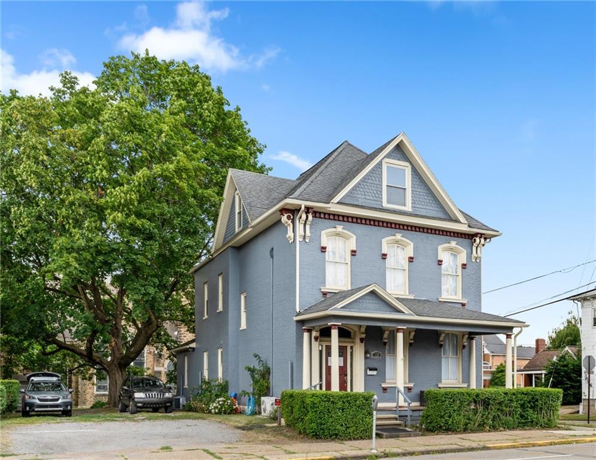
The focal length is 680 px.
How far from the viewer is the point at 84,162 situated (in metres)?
29.8

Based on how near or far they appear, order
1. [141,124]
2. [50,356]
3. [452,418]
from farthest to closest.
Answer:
1. [50,356]
2. [141,124]
3. [452,418]

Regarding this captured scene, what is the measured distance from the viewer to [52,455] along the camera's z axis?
49.1 ft

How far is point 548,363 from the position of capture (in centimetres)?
4766

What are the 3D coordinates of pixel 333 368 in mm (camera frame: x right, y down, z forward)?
(1065, 4145, 20406)

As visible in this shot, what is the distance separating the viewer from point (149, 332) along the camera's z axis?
3541 cm

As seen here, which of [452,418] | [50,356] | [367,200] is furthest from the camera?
[50,356]

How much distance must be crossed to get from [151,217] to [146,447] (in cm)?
1553

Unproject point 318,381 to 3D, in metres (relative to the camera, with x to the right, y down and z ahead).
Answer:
(0.68, 4.97, 22.42)

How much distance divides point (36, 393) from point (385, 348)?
1391cm

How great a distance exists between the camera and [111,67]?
120ft

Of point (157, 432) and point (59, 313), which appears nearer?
point (157, 432)

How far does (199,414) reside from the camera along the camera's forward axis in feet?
86.8

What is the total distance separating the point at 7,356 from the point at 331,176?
71.0 ft

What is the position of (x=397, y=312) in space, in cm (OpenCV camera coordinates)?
(314, 262, 2159)

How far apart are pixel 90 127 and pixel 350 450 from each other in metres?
20.2

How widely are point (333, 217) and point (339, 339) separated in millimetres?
4181

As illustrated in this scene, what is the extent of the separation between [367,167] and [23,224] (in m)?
15.1

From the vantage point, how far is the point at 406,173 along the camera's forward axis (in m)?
25.5

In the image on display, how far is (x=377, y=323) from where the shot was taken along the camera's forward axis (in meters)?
21.1

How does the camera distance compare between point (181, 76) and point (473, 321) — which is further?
point (181, 76)

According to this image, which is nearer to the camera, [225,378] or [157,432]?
[157,432]

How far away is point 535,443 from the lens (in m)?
17.8
